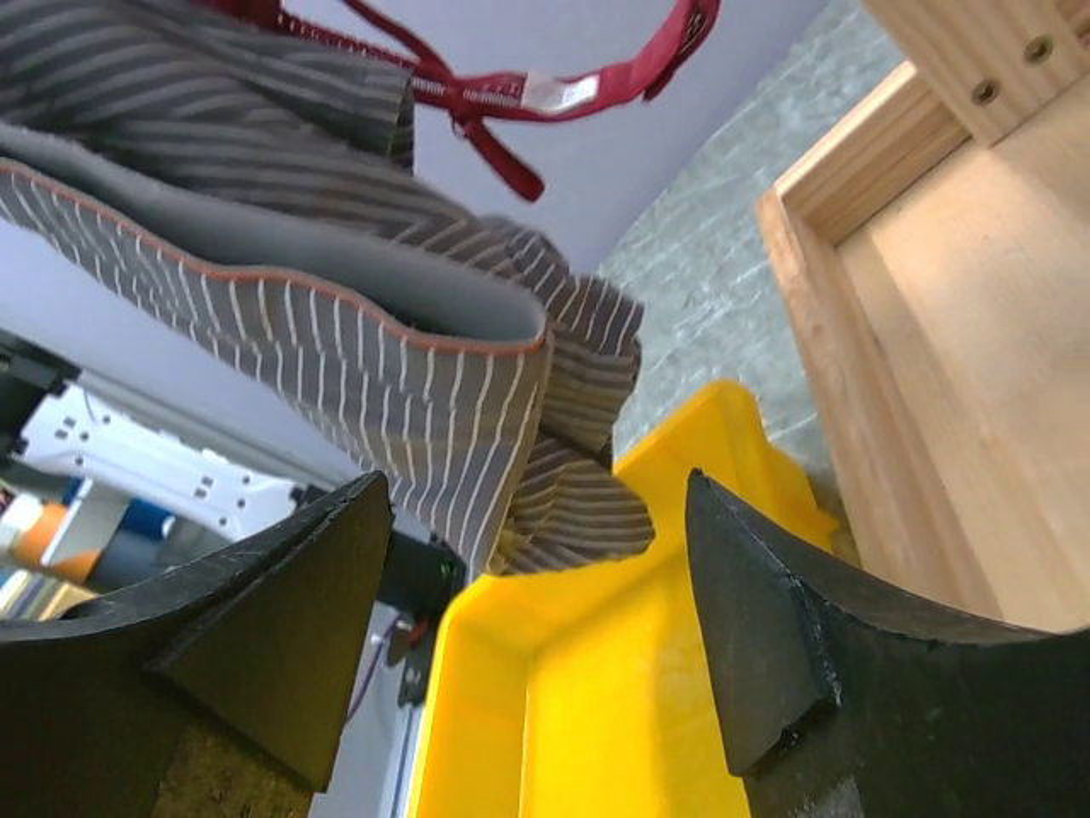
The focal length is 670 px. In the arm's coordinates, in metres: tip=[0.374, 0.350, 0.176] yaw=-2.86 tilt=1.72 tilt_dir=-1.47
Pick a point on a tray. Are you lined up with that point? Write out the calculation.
Tray: at (562, 718)
Spot straight below the gripper: (941, 718)
Error right in the picture ≈ -0.194 m
Error up in the picture ≈ 0.082 m
Picture right, in the arm's axes = (cos(yaw), sin(yaw)) = (cos(-2.86), sin(-2.86)) = (-0.961, -0.278)
Picture up, in the arm's axes = (-sin(yaw), cos(yaw)) = (0.278, -0.961)
Move = error right * picture right + error up * picture up = -0.194 * (-0.961, -0.278) + 0.082 * (0.278, -0.961) = (0.209, -0.025) m
Goal = tip + move = (0.374, 0.350) + (0.209, -0.025) = (0.583, 0.325) m
Distance to move = sqrt(0.209^2 + (-0.025)^2) = 0.210 m
Lined up (within 0.02 m)? 0.210 >= 0.02, so no
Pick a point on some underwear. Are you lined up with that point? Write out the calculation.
Underwear: at (326, 326)
Spot straight below the gripper: (941, 718)
Error right in the picture ≈ -0.019 m
Error up in the picture ≈ 0.041 m
Picture right, in the arm's axes = (cos(yaw), sin(yaw)) = (cos(-2.86), sin(-2.86)) = (-0.961, -0.278)
Picture up, in the arm's axes = (-sin(yaw), cos(yaw)) = (0.278, -0.961)
Move = error right * picture right + error up * picture up = -0.019 * (-0.961, -0.278) + 0.041 * (0.278, -0.961) = (0.030, -0.034) m
Goal = tip + move = (0.374, 0.350) + (0.030, -0.034) = (0.404, 0.316) m
Distance to move = sqrt(0.030^2 + (-0.034)^2) = 0.045 m
Lined up (within 0.02 m)? 0.045 >= 0.02, so no
